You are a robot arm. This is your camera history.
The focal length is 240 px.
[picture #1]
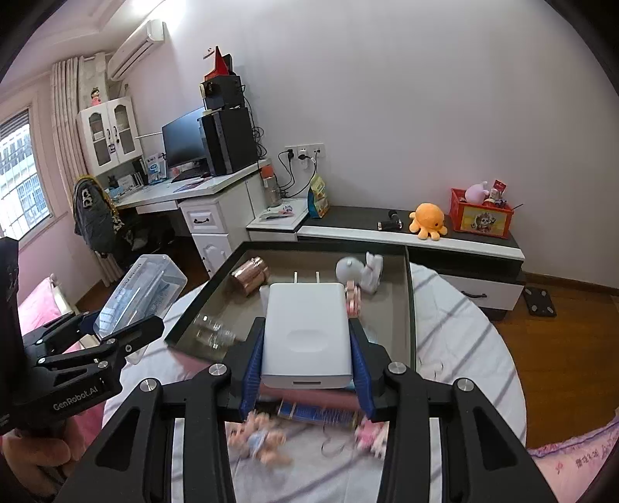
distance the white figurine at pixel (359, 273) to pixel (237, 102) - 1296 millimeters
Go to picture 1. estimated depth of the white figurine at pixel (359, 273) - 332 millimeters
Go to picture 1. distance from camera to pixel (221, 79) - 935 millimeters
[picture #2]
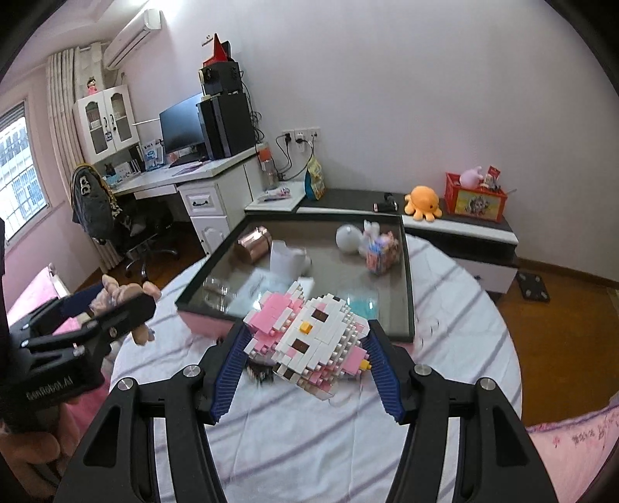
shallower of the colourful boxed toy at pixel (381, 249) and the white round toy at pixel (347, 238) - the colourful boxed toy
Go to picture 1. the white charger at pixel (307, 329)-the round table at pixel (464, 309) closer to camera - the white charger
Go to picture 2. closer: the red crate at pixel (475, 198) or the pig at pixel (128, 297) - the pig
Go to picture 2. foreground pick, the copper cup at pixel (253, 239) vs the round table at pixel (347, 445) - the round table
